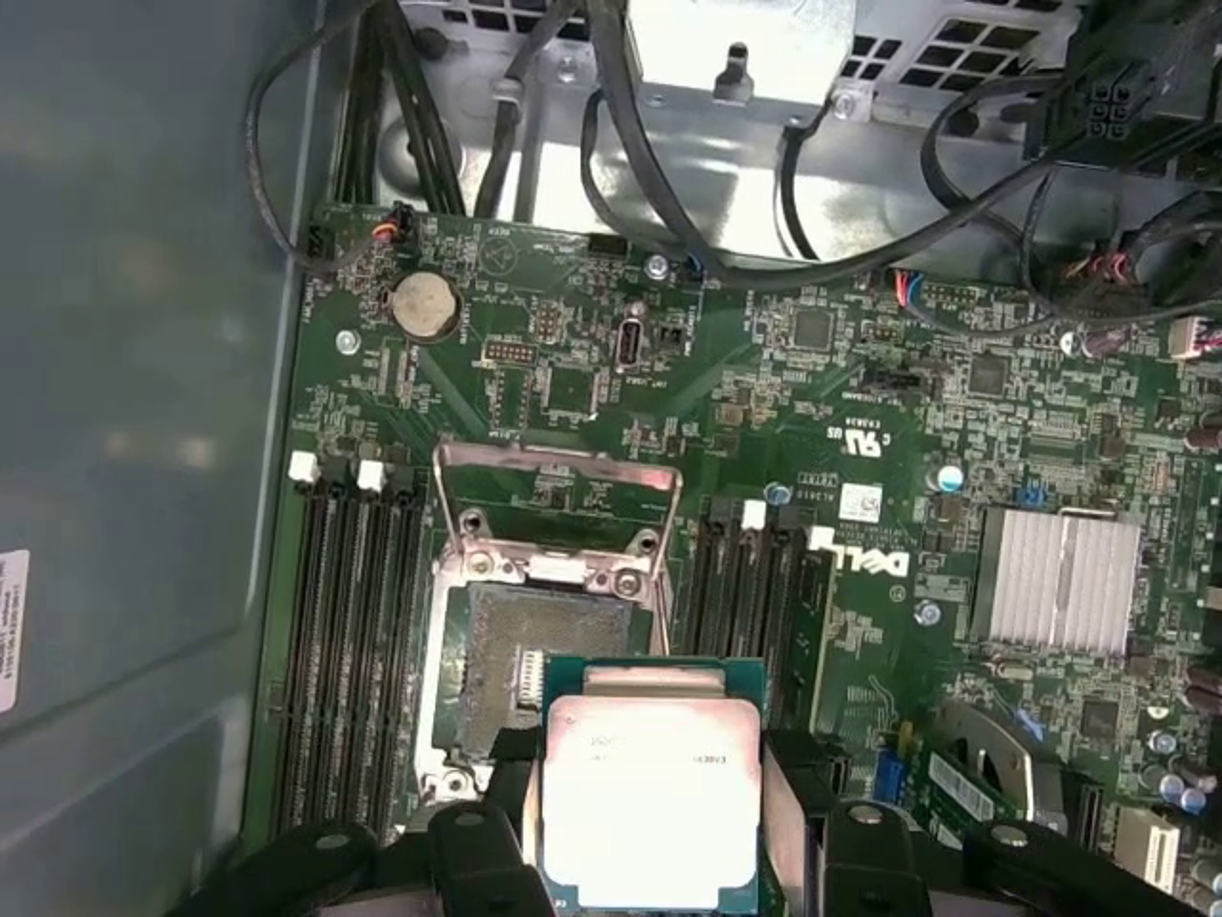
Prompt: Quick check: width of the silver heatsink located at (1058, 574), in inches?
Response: approximately 1.8 inches

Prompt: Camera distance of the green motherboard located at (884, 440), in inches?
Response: approximately 9.6 inches

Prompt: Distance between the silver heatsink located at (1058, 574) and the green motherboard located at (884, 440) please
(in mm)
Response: approximately 67 millimeters

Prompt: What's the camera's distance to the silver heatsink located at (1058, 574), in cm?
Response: approximately 23.3 centimeters

